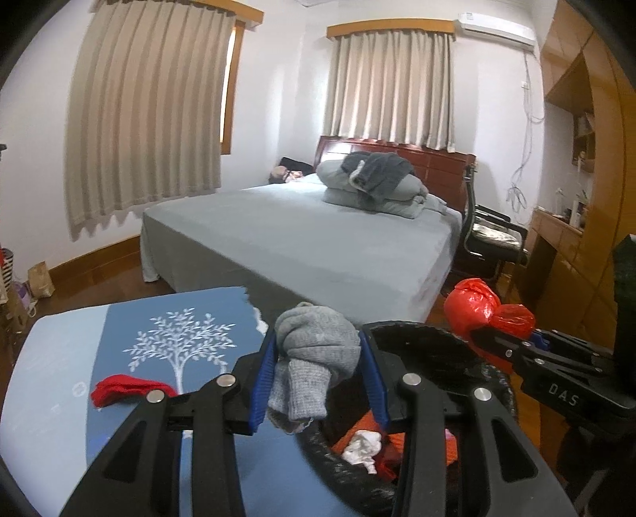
point column 493, row 145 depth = 5 feet.
farthest of the red cloth near column 127, row 392 and point column 190, row 150 = Point column 190, row 150.
point column 344, row 178 depth value = 5 feet.
